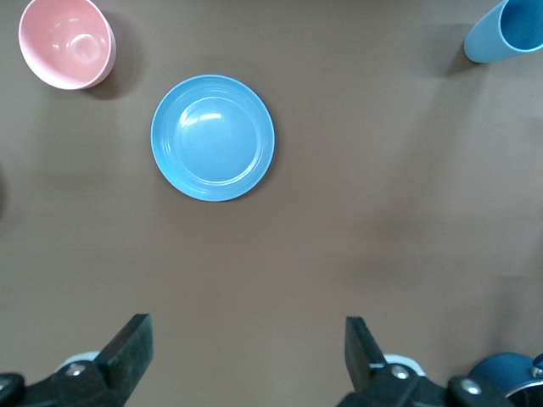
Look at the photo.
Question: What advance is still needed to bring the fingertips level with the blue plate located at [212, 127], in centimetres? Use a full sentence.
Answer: The axial distance from the jaws to the blue plate located at [212, 127] is 39.4cm.

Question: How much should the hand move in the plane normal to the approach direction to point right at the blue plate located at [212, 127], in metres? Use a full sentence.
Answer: Aligning the claw with the blue plate located at [212, 127] in the gripper's frame takes 0.086m to the left and 0.142m up.

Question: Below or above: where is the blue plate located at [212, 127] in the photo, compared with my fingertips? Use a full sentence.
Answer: The blue plate located at [212, 127] appears above the fingertips in the photo.

